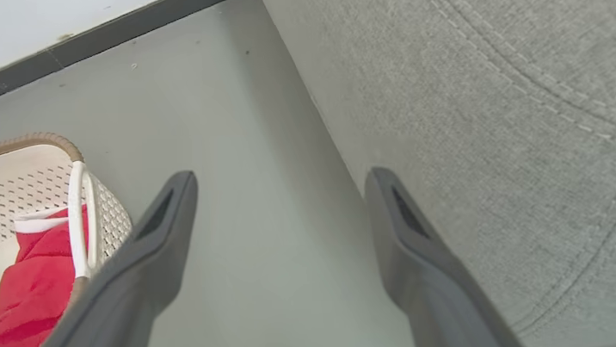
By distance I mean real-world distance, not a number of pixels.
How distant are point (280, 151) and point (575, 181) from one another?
0.398 metres

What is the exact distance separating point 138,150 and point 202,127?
96 mm

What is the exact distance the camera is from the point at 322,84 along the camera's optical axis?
311 mm

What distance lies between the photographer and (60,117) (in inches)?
23.94

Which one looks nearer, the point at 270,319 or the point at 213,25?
the point at 270,319

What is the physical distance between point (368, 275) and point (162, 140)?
1.056ft

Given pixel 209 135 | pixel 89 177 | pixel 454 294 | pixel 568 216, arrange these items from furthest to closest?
pixel 209 135
pixel 89 177
pixel 568 216
pixel 454 294

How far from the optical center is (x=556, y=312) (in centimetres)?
20.5

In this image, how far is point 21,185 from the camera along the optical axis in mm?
443

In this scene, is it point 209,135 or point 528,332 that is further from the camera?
point 209,135

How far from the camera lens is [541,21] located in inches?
6.13

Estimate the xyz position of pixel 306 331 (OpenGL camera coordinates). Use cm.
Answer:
(-0.1, -16.1, -43.7)

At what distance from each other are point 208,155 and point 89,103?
232 mm

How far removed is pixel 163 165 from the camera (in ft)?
1.789

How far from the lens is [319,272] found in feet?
1.516

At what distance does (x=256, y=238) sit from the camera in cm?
48.7

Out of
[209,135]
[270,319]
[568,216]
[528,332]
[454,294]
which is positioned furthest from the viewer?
[209,135]

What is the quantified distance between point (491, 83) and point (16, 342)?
1.467 feet

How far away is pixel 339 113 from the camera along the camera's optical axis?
0.293 m

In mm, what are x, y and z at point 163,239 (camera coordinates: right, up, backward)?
(-29, -13, -82)

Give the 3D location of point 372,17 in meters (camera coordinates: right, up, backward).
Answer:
(0.032, 0.076, -0.210)

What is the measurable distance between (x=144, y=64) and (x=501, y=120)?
591mm

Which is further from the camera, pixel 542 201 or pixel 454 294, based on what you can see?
pixel 542 201
